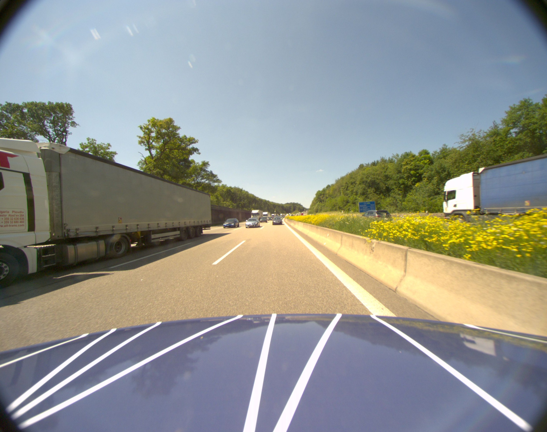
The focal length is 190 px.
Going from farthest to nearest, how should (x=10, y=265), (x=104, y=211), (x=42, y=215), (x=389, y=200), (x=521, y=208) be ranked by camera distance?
(x=389, y=200) > (x=521, y=208) > (x=104, y=211) > (x=42, y=215) > (x=10, y=265)

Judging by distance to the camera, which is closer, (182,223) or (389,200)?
(182,223)

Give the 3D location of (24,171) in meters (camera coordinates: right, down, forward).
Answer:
(-6.81, -1.26, 5.23)

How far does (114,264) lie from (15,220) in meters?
3.24

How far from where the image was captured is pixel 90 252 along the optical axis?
272 inches

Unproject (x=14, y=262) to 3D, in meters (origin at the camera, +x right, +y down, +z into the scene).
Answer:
(-6.71, 1.14, 4.95)

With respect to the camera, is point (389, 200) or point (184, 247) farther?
point (389, 200)

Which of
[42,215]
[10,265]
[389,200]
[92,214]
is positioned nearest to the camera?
[10,265]

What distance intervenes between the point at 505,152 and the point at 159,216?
2242 inches

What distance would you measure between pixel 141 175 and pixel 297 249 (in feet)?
27.9

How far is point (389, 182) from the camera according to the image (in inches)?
2548

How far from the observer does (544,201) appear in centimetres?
943

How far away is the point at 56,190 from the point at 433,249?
1008 centimetres

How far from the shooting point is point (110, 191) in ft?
25.4

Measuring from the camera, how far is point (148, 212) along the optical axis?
10041 mm

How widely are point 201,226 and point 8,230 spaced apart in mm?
12407

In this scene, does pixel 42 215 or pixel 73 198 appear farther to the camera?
pixel 73 198

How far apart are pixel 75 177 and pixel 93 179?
0.63 metres

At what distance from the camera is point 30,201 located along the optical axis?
5188 mm

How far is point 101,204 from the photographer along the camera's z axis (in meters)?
7.33

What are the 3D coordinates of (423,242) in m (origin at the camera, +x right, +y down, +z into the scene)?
(2.79, 0.45, 3.62)

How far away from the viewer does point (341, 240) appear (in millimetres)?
6971

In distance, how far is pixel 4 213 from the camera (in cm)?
478
